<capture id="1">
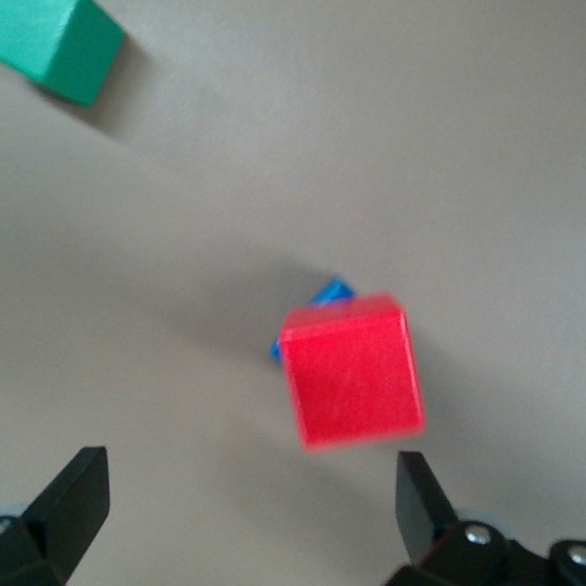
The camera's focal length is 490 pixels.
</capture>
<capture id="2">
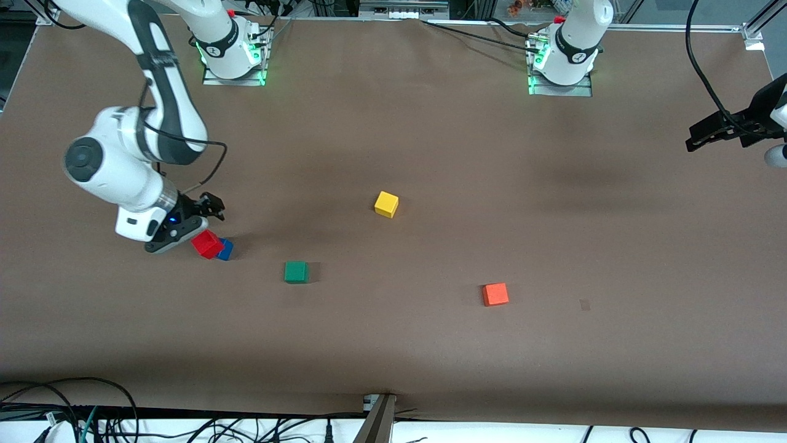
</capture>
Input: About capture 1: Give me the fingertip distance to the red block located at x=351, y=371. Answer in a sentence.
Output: From the end effector fingertips to the red block located at x=351, y=371 it is 4.7 centimetres.
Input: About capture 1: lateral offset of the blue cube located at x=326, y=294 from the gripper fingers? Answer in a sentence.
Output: Centering the tool tip on the blue cube located at x=326, y=294 calls for a sideways translation of 3.1 centimetres right.
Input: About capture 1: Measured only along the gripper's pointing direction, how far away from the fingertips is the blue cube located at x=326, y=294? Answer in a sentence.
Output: Projected onto the approach axis, the distance from the fingertips to the blue cube located at x=326, y=294 comes to 9.5 centimetres.
